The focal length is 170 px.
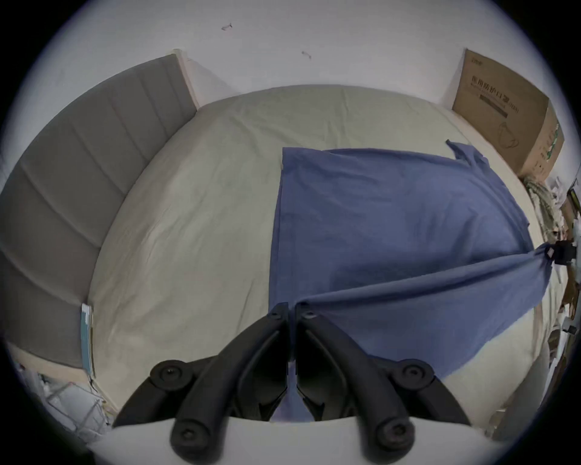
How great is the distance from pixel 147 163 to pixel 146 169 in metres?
0.056

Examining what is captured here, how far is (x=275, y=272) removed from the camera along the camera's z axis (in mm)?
179

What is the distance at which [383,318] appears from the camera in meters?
0.142

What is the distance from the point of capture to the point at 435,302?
0.454ft

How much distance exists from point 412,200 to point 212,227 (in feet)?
0.928

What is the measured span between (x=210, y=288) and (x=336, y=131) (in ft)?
1.234

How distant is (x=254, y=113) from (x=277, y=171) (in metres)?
0.321

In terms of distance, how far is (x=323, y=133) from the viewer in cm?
32.5

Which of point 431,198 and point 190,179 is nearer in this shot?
point 431,198

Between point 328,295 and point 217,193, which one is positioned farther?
point 217,193

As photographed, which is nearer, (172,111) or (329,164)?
(329,164)

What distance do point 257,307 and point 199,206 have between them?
0.186 m

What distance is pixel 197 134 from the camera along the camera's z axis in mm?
425

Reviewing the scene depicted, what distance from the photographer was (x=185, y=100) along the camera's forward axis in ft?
1.733

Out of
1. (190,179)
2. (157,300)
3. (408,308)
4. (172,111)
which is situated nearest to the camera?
(408,308)

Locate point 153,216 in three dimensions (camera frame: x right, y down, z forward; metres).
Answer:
(-0.257, -0.031, 0.256)

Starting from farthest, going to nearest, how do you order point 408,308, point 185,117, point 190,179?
point 185,117, point 190,179, point 408,308

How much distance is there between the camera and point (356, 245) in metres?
0.180

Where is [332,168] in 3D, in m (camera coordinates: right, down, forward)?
(0.064, -0.099, 0.245)

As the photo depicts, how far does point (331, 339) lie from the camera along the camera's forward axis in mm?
67

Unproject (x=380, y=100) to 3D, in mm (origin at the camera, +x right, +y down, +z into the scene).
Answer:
(339, -499, 463)

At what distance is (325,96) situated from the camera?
484 millimetres

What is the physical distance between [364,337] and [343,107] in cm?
55.5
